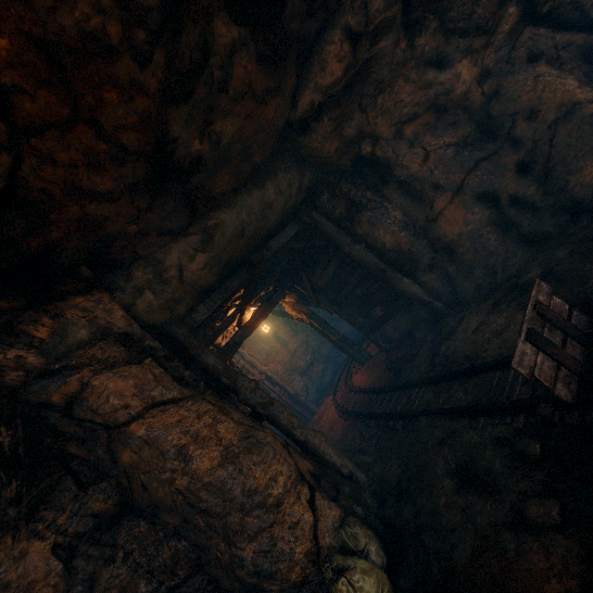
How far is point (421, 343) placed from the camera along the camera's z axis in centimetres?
755

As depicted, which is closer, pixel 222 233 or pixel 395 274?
pixel 222 233

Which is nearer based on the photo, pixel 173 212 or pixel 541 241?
pixel 173 212

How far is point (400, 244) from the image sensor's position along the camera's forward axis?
275 inches

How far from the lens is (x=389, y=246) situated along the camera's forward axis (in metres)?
7.10

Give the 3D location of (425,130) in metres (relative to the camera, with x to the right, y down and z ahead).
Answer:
(2.80, -3.61, 6.43)

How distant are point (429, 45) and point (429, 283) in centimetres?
468

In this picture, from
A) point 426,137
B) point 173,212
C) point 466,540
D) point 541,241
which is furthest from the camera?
point 426,137

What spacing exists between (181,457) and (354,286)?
5.99m

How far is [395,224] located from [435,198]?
0.99 metres

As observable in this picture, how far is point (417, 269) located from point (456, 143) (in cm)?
279

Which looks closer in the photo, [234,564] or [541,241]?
[234,564]

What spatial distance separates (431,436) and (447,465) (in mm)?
658

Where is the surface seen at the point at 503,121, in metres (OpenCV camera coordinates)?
(3.92, -3.30, 5.61)

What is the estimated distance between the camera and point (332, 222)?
7.17m

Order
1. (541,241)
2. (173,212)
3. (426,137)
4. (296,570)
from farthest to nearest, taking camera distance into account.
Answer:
(426,137) → (541,241) → (173,212) → (296,570)

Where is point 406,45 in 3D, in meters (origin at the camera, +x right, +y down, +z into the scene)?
(1.97, -4.51, 5.33)

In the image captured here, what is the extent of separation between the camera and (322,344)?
52.4 ft

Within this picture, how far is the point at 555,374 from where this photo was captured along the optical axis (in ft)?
8.59

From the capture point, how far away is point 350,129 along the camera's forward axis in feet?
19.9

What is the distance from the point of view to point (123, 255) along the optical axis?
4176 mm

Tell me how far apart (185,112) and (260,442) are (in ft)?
13.7

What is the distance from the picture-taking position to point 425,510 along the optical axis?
3.38 metres
